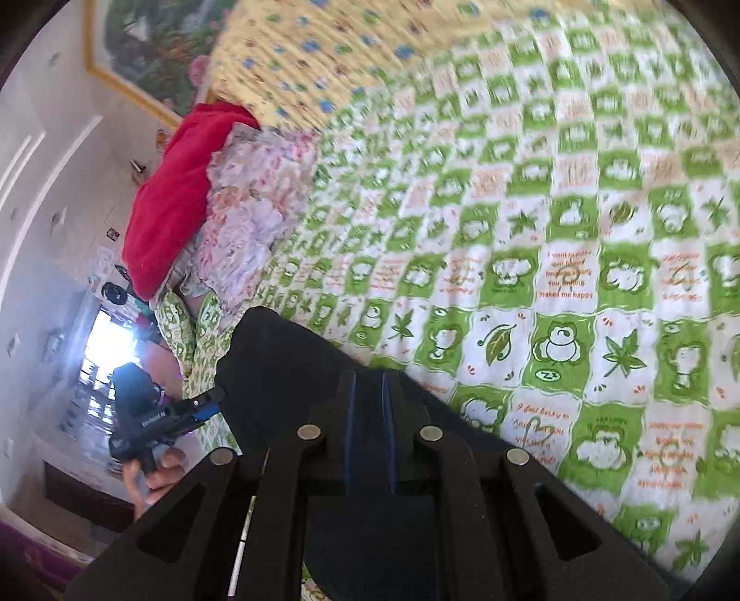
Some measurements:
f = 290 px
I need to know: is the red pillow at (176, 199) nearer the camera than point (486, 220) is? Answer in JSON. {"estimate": false}
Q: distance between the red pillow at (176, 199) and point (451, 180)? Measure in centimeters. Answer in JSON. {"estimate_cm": 58}
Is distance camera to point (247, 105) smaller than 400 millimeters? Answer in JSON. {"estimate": false}
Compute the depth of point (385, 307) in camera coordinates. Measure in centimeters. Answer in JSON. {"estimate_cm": 24}
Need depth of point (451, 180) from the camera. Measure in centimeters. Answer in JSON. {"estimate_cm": 25}
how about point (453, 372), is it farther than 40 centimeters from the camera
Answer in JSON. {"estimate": false}
